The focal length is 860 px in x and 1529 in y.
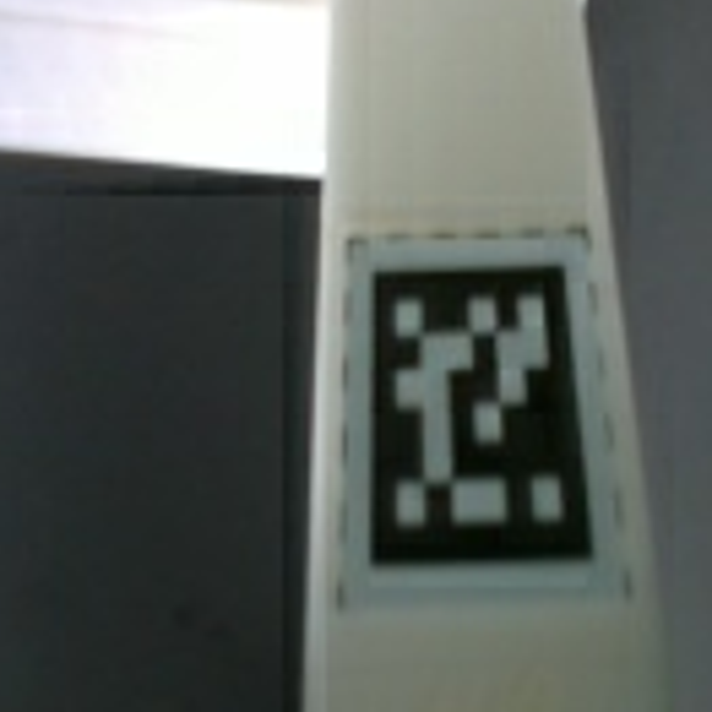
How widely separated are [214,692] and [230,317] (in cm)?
12.4

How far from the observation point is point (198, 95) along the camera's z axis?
0.618 ft

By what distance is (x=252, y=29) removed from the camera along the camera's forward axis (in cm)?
18.1

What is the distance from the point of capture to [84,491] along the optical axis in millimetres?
292

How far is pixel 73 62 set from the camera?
0.601 ft

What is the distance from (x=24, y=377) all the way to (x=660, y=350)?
0.663 ft

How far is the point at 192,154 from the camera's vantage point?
0.195 metres

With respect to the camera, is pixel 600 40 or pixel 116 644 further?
pixel 116 644

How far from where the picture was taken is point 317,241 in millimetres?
251

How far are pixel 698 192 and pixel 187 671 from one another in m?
0.215

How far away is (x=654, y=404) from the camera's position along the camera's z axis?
294 millimetres

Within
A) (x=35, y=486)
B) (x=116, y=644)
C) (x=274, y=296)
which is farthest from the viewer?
(x=116, y=644)

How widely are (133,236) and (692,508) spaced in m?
0.212

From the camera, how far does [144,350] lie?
26.6 centimetres

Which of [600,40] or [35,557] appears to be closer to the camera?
[600,40]

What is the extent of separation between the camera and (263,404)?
280 millimetres

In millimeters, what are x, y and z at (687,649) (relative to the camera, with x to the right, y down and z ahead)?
(145, 73, 368)

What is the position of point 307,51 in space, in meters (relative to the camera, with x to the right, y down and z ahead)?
(-0.010, -0.036, 0.184)

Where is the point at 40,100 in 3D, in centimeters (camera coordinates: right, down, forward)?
(-6.6, -3.0, 18.7)

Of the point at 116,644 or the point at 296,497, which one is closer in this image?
the point at 296,497

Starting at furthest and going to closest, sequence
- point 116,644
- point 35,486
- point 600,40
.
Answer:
1. point 116,644
2. point 35,486
3. point 600,40

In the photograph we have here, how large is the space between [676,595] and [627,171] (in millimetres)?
143

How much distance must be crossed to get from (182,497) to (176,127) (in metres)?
0.121
